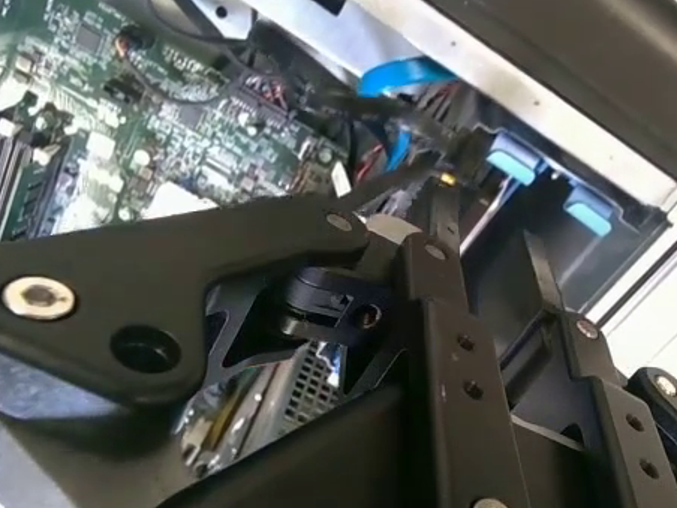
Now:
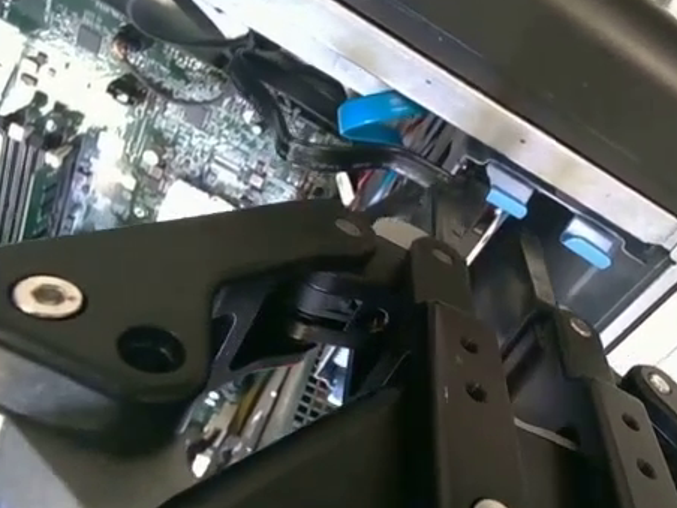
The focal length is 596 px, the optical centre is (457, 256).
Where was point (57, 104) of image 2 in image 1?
[48, 103]
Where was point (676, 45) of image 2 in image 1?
[675, 22]
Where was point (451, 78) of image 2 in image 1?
[475, 41]
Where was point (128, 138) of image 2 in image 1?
[119, 139]
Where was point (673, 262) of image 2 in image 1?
[669, 225]
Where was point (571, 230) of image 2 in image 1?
[574, 198]
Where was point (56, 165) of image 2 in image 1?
[44, 162]
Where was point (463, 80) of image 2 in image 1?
[486, 43]
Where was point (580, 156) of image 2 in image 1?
[588, 118]
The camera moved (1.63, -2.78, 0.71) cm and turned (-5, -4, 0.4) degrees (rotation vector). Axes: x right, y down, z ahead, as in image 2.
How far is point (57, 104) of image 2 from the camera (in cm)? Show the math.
In image 1: (48, 103)
Lens distortion: small
Without the rotation = (48, 103) rotated by (5, 4, -0.4) degrees = (96, 57)
Parallax in y = 57 - 104 = -47 px
Pixels from centre = 57 - 256 = -199 px
Depth = (focal length * move down - pixels from centre * move ahead) / parallax = (596 * (-2.78) - (-199) * 0.71) / (-47) = (-1656.88 - (-141.29)) / (-47) = -1515.59 / (-47) = 32.2 cm
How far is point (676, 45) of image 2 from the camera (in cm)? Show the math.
In image 1: (675, 22)
Lens distortion: small
Without the rotation = (675, 22) rotated by (5, 4, -0.4) degrees = (732, -50)
Parallax in y = -50 - 45 = -95 px
Pixels from centre = -50 - 256 = -306 px
Depth = (focal length * move down - pixels from centre * move ahead) / parallax = (596 * (-2.78) - (-306) * 0.71) / (-95) = (-1656.88 - (-217.26)) / (-95) = -1439.62 / (-95) = 15.2 cm
